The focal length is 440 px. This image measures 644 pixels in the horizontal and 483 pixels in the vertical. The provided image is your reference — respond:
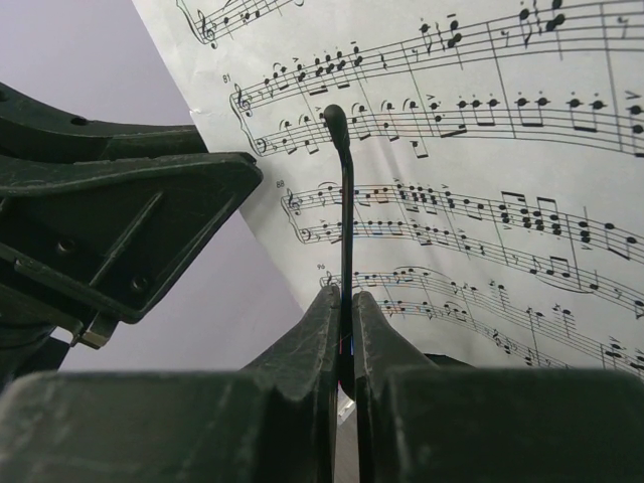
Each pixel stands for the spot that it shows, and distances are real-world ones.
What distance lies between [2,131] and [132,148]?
49mm

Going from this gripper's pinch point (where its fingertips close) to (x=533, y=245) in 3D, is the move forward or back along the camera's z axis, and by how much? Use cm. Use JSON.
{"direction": "back", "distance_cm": 4.1}

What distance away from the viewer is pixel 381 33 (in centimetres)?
10.7

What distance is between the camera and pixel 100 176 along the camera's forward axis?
6.27 inches

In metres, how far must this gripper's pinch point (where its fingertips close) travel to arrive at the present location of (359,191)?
0.04

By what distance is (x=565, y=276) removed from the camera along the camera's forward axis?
105mm

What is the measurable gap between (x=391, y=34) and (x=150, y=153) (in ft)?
0.38

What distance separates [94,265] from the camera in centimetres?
17.8

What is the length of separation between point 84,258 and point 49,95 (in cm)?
42.4

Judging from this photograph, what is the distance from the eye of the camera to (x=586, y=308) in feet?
0.34

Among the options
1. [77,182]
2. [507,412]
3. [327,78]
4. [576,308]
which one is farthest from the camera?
[77,182]

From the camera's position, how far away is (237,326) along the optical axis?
0.73 meters

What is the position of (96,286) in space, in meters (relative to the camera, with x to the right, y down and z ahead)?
(-0.088, 0.018, 0.176)

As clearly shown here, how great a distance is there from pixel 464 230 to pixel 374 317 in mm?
39

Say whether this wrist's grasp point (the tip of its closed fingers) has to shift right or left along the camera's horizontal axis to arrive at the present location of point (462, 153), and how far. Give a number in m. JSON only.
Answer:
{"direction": "right", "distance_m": 0.028}

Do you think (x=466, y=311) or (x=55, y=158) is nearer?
(x=466, y=311)

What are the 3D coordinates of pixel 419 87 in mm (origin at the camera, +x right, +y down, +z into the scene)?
(25, -39, 108)

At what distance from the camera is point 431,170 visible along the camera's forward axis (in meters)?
0.12

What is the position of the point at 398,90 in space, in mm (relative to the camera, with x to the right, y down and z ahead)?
(20, -40, 113)

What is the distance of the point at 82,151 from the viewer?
7.15 inches

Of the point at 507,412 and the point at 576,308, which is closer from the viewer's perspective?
the point at 507,412

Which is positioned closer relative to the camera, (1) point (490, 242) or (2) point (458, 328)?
(1) point (490, 242)

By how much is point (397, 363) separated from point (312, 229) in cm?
10.5

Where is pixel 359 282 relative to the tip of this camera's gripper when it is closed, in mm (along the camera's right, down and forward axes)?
(8, -2, 38)

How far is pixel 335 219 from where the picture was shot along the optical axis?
6.78 inches

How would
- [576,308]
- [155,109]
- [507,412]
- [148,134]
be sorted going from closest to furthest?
[507,412] < [576,308] < [148,134] < [155,109]

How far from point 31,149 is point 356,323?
0.15 metres
